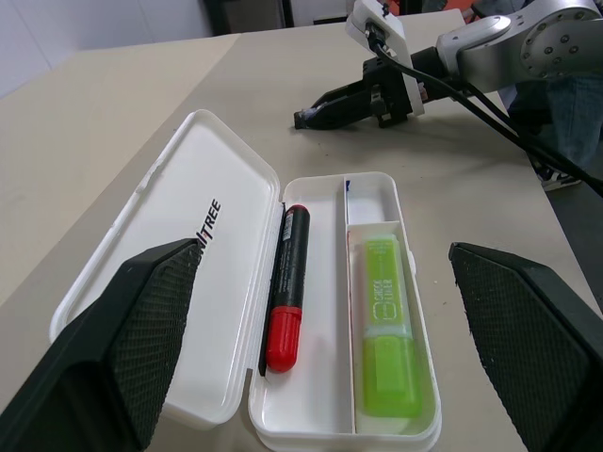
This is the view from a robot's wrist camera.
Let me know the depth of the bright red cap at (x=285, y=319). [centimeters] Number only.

19.9

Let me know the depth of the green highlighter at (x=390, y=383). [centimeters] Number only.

16.6

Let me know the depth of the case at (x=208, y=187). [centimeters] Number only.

23.3

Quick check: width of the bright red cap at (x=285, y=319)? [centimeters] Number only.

1.5

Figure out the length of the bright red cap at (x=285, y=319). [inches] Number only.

1.3

